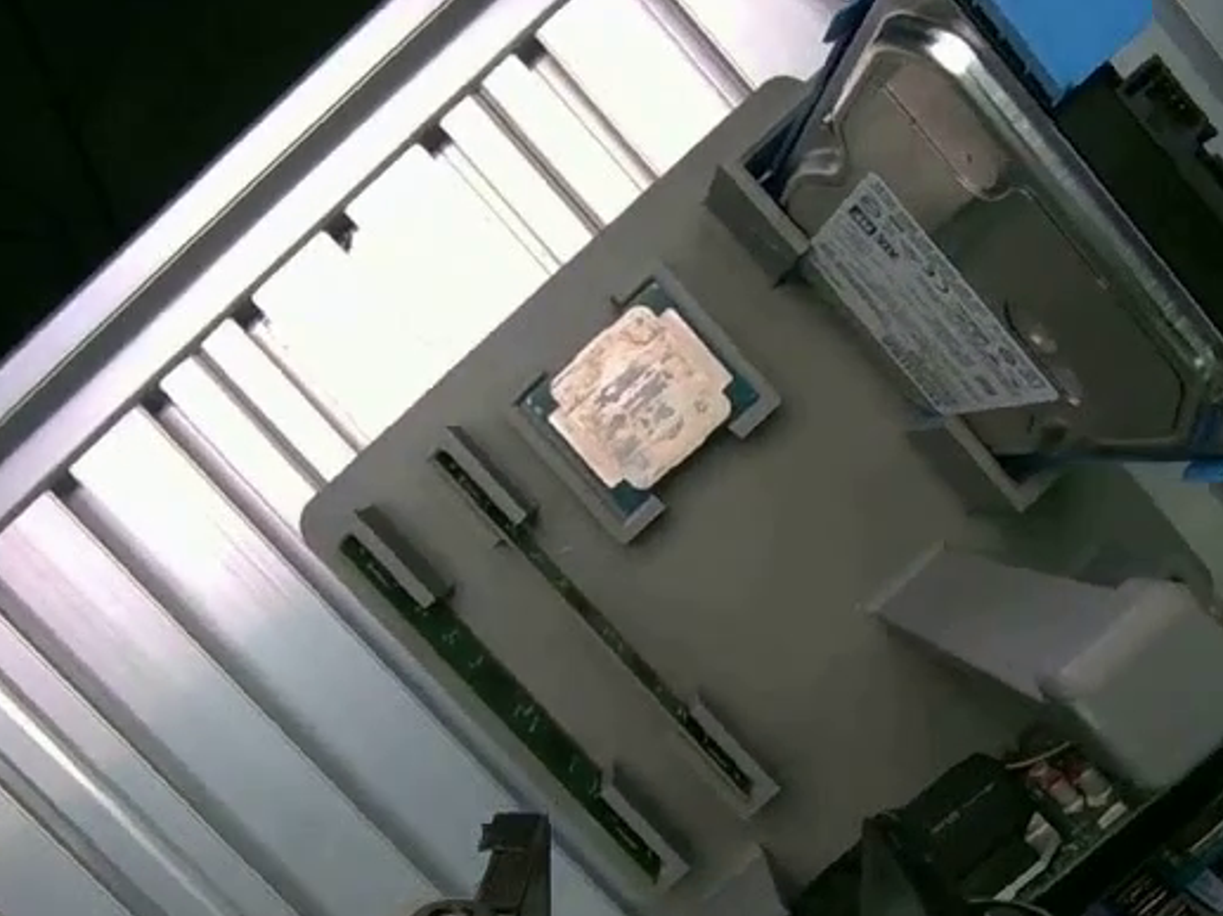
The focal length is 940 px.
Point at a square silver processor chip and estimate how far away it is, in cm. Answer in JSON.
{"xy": [642, 398], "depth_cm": 27.2}
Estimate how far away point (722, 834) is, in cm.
29.7
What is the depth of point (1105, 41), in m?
0.134
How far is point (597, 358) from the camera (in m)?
0.270
